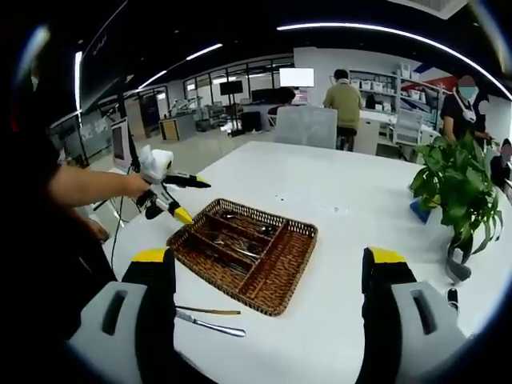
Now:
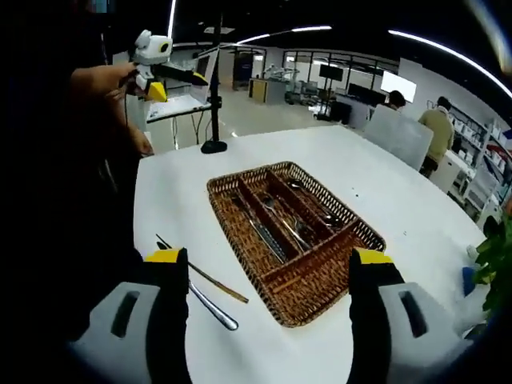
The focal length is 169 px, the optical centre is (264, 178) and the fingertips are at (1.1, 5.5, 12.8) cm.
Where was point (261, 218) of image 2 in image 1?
[216, 252]
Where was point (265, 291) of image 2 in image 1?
[246, 300]
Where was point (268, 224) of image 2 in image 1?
[223, 254]
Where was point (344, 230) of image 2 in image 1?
[278, 232]
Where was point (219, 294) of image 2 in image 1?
[217, 317]
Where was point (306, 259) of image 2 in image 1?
[261, 266]
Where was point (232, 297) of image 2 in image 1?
[227, 315]
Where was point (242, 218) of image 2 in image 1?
[204, 259]
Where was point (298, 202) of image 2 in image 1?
[236, 228]
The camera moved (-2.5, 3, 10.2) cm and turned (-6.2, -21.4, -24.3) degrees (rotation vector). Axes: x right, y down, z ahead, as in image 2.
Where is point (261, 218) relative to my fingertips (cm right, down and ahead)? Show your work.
Same point in image 1: (216, 252)
Lens distortion: small
With the camera's turn undone = (216, 252) rotated by (6.2, 21.4, 24.3) degrees = (259, 217)
Disparity in x = 259 - 261 = -2 px, too small to triangulate
Depth by eye ~ 35.2 cm
Right of the camera ~ -0.8 cm
Down from the camera ~ 8.6 cm
From the fingertips = (right, down, depth) - fingertips = (-0.8, 8.6, 35.2) - (1.1, 5.5, 12.8) = (-1.9, 3.1, 22.4) cm
Would the fingertips close on that exact spot? no
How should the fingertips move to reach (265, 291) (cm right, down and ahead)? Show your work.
Same point in image 1: (246, 300)
Lens distortion: too large to triangulate
Depth by eye ~ 20.4 cm
Right of the camera ~ 0.0 cm
Down from the camera ~ 16.4 cm
From the fingertips = (right, down, depth) - fingertips = (0.0, 16.4, 20.4) - (1.1, 5.5, 12.8) = (-1.1, 10.9, 7.6) cm
Would the fingertips close on that exact spot? no
